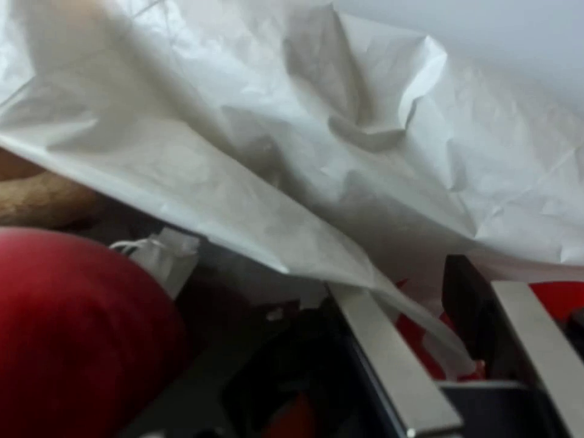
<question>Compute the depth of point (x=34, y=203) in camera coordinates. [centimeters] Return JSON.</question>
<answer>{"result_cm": 14.4}</answer>
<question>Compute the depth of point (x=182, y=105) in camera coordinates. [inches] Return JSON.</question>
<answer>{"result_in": 5.7}</answer>
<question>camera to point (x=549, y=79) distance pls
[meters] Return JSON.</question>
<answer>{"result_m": 0.171}</answer>
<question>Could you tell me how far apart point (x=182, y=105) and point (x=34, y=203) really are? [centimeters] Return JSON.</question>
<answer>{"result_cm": 5.5}</answer>
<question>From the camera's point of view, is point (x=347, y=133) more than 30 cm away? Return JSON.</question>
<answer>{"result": false}</answer>
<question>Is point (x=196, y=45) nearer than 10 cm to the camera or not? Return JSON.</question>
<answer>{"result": false}</answer>
